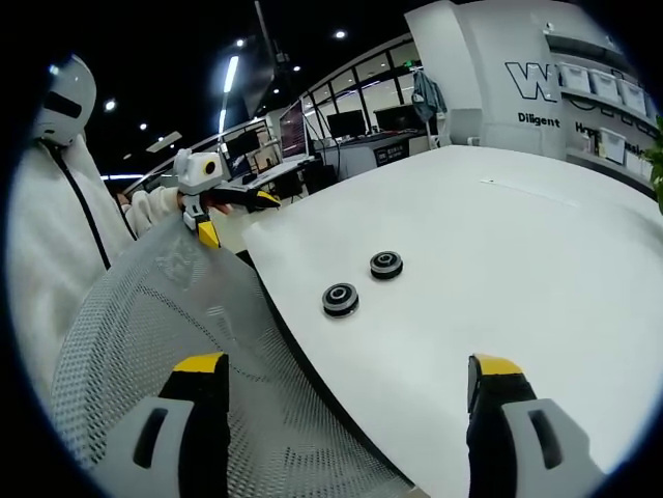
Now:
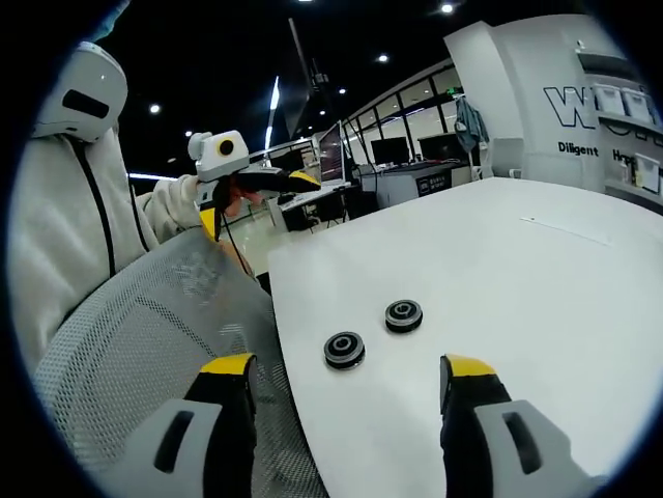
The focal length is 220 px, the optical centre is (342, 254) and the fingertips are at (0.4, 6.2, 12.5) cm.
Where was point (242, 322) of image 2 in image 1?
[227, 301]
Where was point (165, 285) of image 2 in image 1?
[157, 273]
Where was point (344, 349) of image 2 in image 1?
[340, 297]
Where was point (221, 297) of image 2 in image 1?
[207, 278]
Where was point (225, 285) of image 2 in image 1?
[209, 267]
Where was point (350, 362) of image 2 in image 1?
[346, 309]
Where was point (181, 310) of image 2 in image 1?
[174, 295]
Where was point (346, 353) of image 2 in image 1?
[342, 301]
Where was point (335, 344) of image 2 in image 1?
[331, 294]
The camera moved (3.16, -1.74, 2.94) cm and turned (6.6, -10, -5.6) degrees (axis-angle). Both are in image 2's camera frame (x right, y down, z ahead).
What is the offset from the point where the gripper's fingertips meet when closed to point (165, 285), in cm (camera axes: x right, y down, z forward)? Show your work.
Same point in image 1: (157, 273)
Lens distortion: too large to triangulate
Depth ≈ 19.4 cm
Right of the camera ≈ -20.8 cm
Down from the camera ≈ 3.7 cm
Offset = (right, down, depth) - fingertips = (-20.8, 3.7, 19.4) - (0.4, 6.2, 12.5) = (-21.2, -2.5, 6.9) cm
Between the fingers? no
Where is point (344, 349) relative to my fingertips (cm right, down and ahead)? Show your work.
Same point in image 1: (340, 297)
Lens distortion: small
Corrected for the turn = (340, 297) rotated by (-6.6, 10, 5.6) degrees = (374, 326)
Parallax in x = 374 - 344 = 30 px
Pixels from centre = 374 - 342 = 32 px
Depth = (focal length * move right - pixels from centre * move ahead) / parallax = (220 * 3.16 - 32 * 2.94) / 30 = (695.2 - 94.08) / 30 = 601.12 / 30 = 20.0 cm
Right of the camera ≈ 0.2 cm
Down from the camera ≈ 9.2 cm
Offset = (right, down, depth) - fingertips = (0.2, 9.2, 20.0) - (0.4, 6.2, 12.5) = (-0.2, 3.0, 7.5) cm
Between the fingers? no
